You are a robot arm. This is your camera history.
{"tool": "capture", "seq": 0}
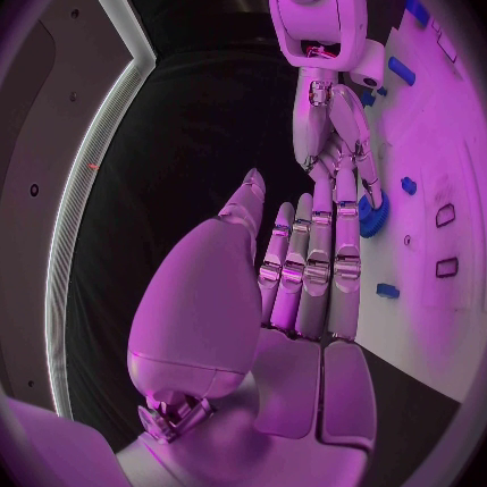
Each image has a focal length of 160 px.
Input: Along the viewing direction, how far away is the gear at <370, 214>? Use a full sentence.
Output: The gear at <370, 214> lies at roughly 19.1 cm from the camera.
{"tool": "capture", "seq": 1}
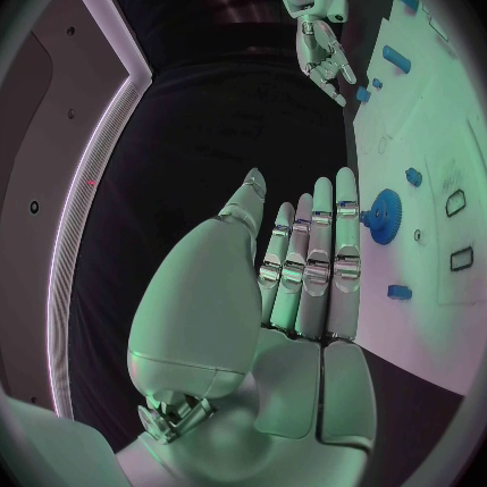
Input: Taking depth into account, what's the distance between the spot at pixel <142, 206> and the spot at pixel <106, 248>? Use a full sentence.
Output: The Euclidean distance from the spot at pixel <142, 206> to the spot at pixel <106, 248> measures 37.0 cm.
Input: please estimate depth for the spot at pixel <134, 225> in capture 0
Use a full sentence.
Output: From where the picture was taken, the spot at pixel <134, 225> in capture 0 is about 71.6 cm away.
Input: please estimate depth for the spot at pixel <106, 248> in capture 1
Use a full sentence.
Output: In camera coordinates, the spot at pixel <106, 248> in capture 1 has a depth of 74.9 cm.
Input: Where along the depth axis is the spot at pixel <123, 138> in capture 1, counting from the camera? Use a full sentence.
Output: Seen from the camera, the spot at pixel <123, 138> in capture 1 lies at a depth of 93.4 cm.
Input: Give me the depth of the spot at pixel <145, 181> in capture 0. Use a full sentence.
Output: The distance from the camera to the spot at pixel <145, 181> in capture 0 is 74.4 cm.
